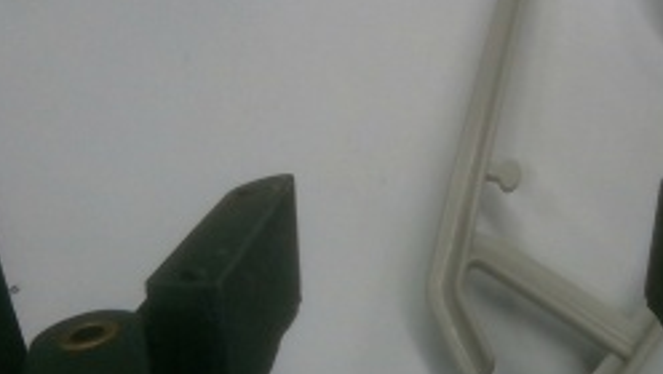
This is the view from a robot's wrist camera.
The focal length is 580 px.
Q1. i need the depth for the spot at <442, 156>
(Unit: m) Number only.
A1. 0.194

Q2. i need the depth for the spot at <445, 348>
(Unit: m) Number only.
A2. 0.166

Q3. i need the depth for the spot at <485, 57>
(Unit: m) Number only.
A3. 0.208

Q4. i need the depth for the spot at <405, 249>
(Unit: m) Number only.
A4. 0.182

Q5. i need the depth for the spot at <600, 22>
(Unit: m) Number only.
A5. 0.205

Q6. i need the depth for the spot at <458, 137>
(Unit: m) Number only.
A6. 0.196

